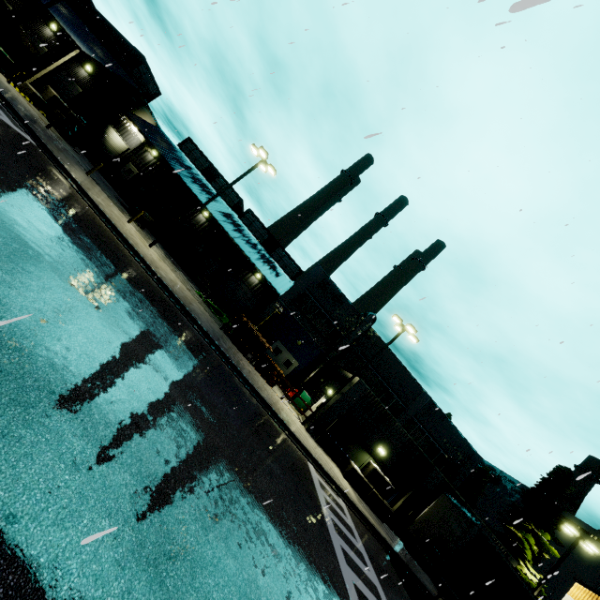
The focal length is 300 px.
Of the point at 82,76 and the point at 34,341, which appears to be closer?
the point at 34,341

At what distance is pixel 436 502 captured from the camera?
15.3 m

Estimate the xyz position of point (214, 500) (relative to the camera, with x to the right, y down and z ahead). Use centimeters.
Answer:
(-159, 371, 555)

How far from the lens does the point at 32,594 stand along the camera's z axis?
2.42 metres

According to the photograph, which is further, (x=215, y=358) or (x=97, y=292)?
(x=215, y=358)

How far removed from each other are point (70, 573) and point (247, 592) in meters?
2.91

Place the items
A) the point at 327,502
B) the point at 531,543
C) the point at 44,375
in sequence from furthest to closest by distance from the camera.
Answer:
the point at 531,543
the point at 327,502
the point at 44,375

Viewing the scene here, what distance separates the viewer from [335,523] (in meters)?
11.1

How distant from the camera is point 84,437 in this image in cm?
404

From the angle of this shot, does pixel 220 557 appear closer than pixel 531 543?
Yes

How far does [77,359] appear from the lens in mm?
5129

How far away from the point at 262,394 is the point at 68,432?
12.7 m

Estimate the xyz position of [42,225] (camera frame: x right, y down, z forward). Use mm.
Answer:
(-6903, -1999, 8047)

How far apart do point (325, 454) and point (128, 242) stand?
677 inches

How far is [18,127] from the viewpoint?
45.6 ft

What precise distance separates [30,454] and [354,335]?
25746mm

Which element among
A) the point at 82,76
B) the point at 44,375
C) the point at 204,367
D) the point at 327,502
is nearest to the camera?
the point at 44,375

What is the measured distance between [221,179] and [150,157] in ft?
27.4

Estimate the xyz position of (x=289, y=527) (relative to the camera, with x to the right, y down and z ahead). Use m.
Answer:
(-0.27, 5.65, 7.46)

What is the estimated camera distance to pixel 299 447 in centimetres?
1513

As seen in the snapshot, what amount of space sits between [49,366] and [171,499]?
271 centimetres

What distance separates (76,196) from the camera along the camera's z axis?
13.9 m

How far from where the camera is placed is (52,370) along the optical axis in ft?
14.5
